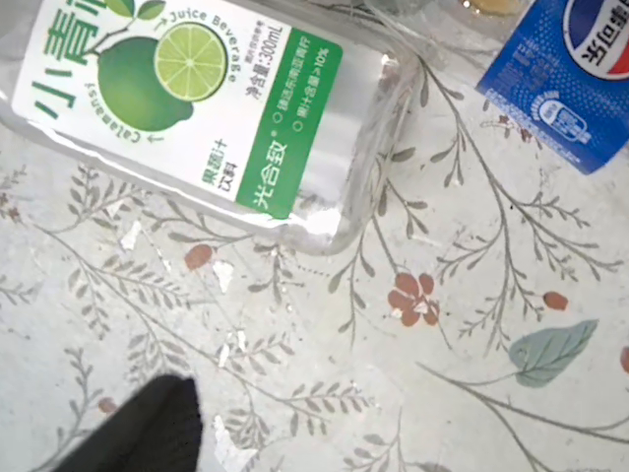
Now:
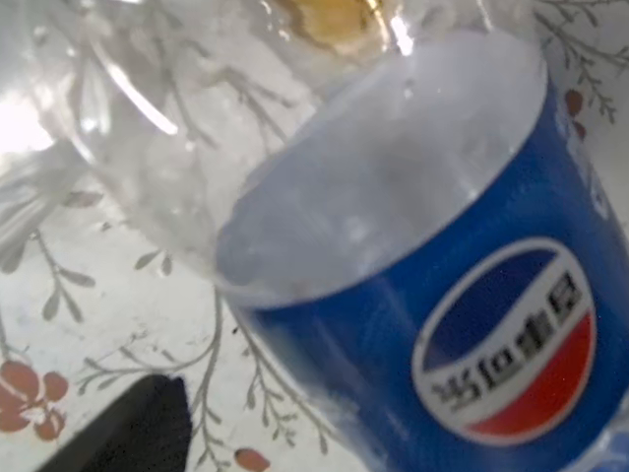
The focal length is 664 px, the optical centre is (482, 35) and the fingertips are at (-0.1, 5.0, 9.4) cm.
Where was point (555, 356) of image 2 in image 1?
out of view
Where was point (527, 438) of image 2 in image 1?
out of view
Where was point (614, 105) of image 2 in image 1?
out of view
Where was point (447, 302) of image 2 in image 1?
[570, 3]
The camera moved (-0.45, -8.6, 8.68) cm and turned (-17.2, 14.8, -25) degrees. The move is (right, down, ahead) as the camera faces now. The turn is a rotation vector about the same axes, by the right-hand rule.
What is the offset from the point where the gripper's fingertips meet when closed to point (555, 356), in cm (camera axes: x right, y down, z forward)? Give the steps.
In image 1: out of view, so can't triangulate
Estimated depth ≈ 8.8 cm
Right of the camera ≈ 1.0 cm
Down from the camera ≈ 4.0 cm
Offset = (right, down, depth) - fingertips = (1.0, 4.0, 8.8) - (-0.1, 5.0, 9.4) = (1.1, -1.0, -0.6) cm
Would the fingertips close on that exact spot? maybe
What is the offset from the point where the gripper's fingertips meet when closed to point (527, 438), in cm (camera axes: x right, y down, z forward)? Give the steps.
In image 1: out of view, so can't triangulate
Estimated depth ≈ 8.9 cm
Right of the camera ≈ 0.6 cm
Down from the camera ≈ 5.1 cm
Offset = (right, down, depth) - fingertips = (0.6, 5.1, 8.9) - (-0.1, 5.0, 9.4) = (0.7, 0.1, -0.5) cm
Would the fingertips close on that exact spot? yes
